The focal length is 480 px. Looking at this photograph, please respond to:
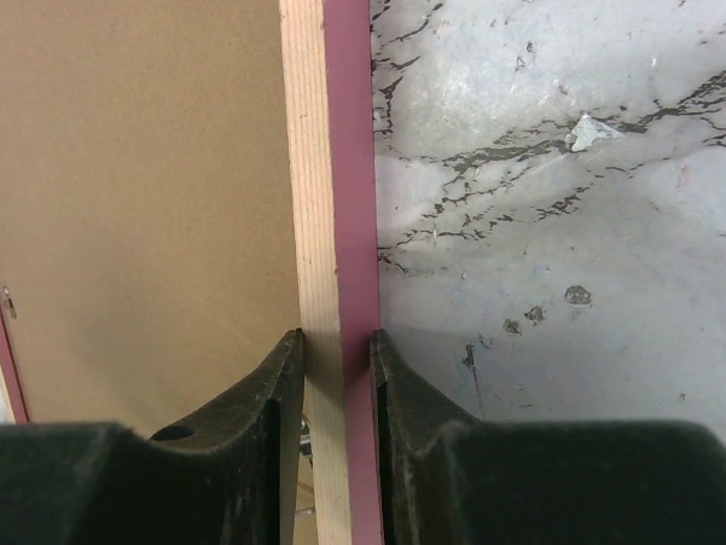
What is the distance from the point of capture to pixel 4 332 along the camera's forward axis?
0.349 metres

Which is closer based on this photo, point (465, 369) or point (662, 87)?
point (662, 87)

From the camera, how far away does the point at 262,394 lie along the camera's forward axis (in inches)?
3.65

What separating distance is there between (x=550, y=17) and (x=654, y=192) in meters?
0.045

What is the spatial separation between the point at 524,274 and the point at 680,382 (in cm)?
4.2

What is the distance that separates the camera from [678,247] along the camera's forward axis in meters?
0.100

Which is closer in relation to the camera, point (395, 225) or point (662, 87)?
point (662, 87)

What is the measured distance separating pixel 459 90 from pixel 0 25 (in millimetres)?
269

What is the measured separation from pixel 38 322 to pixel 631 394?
0.338 m

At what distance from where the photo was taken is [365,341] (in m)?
0.143

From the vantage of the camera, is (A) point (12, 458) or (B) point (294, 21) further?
(B) point (294, 21)

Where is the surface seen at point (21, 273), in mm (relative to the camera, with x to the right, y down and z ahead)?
(-225, 1, 307)

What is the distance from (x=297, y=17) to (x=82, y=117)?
0.150 m

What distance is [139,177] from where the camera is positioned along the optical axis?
19.9 cm

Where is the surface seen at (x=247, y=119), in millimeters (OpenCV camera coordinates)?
(-38, -50, 155)

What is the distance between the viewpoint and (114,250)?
0.225 metres

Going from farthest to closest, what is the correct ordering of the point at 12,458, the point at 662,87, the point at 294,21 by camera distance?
the point at 294,21 → the point at 662,87 → the point at 12,458

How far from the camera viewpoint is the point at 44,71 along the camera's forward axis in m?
0.234

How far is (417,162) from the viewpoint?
131 millimetres

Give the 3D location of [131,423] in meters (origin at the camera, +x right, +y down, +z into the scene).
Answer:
(-0.127, 0.083, 0.256)

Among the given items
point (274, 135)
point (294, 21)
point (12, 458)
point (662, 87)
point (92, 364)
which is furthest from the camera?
point (92, 364)

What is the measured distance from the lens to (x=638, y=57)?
97 mm

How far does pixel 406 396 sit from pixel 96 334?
0.228 meters
